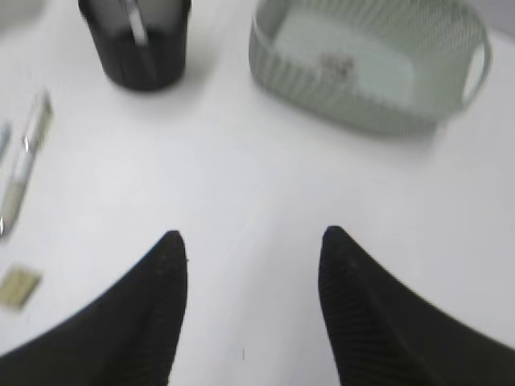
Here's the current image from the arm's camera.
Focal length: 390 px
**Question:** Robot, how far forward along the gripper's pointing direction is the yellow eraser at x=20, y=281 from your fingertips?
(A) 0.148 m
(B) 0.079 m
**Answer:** (A) 0.148 m

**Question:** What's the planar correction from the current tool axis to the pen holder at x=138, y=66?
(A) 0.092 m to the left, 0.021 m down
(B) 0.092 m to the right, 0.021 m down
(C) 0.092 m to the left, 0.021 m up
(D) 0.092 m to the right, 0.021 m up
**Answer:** (C) 0.092 m to the left, 0.021 m up

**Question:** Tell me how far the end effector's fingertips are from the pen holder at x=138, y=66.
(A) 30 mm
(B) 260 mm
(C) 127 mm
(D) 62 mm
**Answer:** (B) 260 mm

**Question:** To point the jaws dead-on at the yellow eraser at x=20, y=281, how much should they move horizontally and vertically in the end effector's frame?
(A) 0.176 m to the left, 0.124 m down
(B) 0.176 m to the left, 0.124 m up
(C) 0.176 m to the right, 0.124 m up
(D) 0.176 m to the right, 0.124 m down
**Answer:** (A) 0.176 m to the left, 0.124 m down

